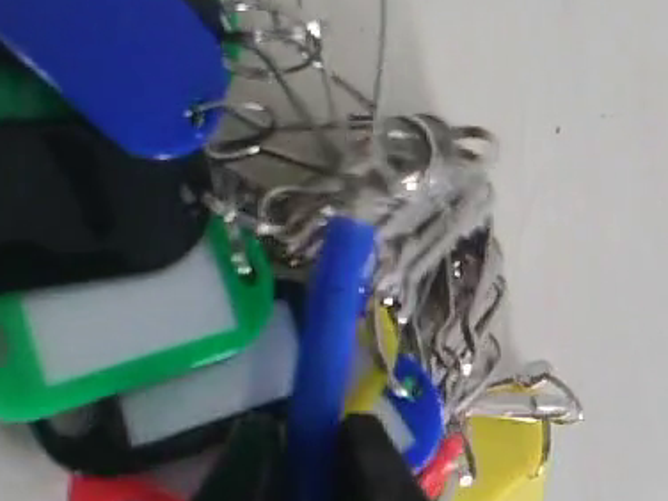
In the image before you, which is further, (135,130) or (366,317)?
(366,317)

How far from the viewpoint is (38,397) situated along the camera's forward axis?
108 millimetres

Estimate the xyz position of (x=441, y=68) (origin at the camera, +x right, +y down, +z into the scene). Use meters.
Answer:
(0.021, -0.036, 0.175)

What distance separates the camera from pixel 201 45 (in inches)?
4.56

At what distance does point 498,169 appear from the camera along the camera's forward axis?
195 millimetres

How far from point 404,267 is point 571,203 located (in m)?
0.089

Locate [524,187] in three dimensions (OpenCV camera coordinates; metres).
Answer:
(0.044, -0.015, 0.204)

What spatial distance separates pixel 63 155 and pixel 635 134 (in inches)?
6.86

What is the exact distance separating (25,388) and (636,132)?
184 millimetres

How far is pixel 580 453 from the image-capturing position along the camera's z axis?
252 mm

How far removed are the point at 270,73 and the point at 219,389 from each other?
0.158 feet

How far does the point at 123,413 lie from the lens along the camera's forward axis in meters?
0.118

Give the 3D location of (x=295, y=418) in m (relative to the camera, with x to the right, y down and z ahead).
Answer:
(-0.005, 0.021, 0.110)

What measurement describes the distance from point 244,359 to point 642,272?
169mm

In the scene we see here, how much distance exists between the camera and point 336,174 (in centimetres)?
13.1

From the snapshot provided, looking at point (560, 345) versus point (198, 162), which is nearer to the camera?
point (198, 162)

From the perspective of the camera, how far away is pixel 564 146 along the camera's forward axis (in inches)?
8.39

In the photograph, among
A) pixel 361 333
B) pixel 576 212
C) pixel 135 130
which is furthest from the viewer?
pixel 576 212

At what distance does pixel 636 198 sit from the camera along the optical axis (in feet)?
0.807

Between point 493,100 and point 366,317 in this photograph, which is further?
point 493,100

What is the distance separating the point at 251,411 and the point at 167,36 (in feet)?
0.171

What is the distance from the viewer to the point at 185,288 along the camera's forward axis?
0.390ft

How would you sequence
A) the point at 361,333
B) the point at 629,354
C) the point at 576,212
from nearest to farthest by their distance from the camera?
the point at 361,333
the point at 576,212
the point at 629,354
